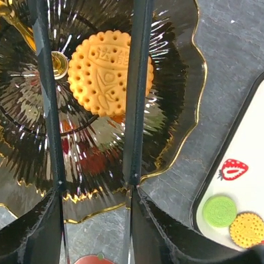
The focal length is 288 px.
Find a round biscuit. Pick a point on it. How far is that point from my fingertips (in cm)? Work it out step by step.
Where the fingertips would meet: at (97, 192), depth ≈ 15.0 cm
Round biscuit: at (102, 70), depth ≈ 16.0 cm
Ahead = object depth − fingertip depth = 16.0 − 15.0 = 1.0 cm
Right of the fingertips ≈ 0.3 cm
Down from the fingertips ≈ -6.7 cm
Distance = √(ahead² + right² + down²) = √(1.0² + 0.3² + (-6.7)²) = 6.8 cm
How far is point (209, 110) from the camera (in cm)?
40.1
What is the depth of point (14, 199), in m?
0.165
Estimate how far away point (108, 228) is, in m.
0.411
